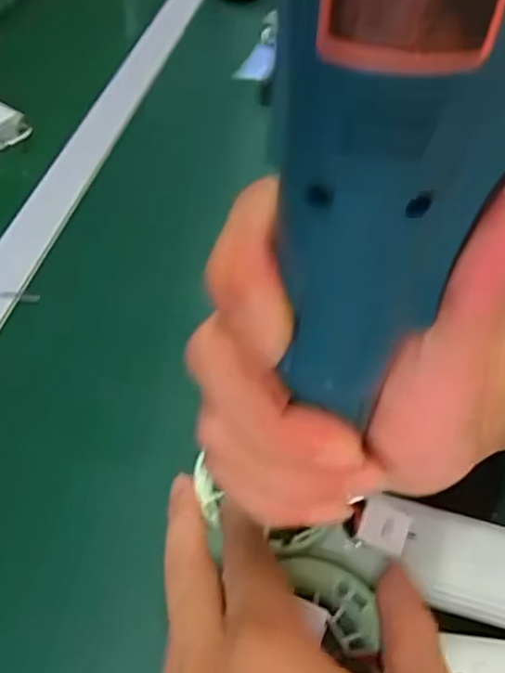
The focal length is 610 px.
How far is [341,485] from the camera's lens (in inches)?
6.95

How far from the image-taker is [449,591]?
0.255 m

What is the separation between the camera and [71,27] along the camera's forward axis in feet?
4.226

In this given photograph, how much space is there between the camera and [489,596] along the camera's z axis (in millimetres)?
251

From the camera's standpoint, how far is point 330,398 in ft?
0.514

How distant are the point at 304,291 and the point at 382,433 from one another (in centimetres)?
5.9

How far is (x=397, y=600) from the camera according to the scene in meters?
0.226

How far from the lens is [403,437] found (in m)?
0.175

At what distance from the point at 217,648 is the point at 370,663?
0.071 m

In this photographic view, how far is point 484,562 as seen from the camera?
0.254 m

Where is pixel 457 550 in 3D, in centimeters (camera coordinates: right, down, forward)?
(8.4, 8.8, 25.4)

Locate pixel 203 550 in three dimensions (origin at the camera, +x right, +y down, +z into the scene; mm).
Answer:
(-18, 79, 221)

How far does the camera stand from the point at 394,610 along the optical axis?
0.221 meters

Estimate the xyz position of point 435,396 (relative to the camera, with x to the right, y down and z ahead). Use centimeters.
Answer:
(4.8, 1.6, 16.4)
